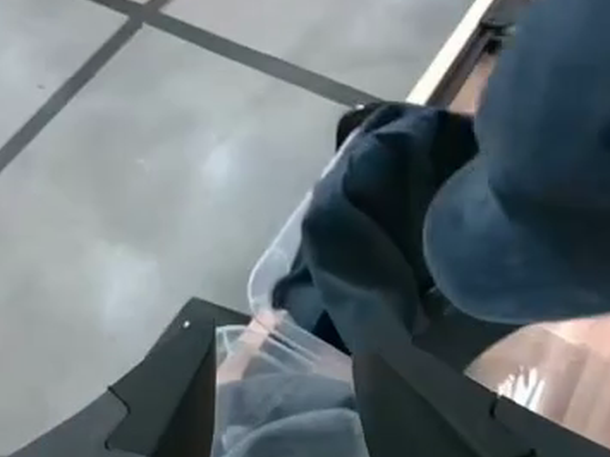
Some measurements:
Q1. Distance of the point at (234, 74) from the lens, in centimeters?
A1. 183.8 cm

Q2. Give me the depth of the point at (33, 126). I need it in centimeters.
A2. 178.8 cm

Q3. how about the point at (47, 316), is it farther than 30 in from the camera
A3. Yep

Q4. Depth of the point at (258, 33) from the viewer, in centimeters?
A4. 193.1 cm

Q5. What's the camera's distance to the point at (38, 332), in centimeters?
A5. 141.7 cm

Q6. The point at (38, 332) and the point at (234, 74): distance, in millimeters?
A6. 1012 mm

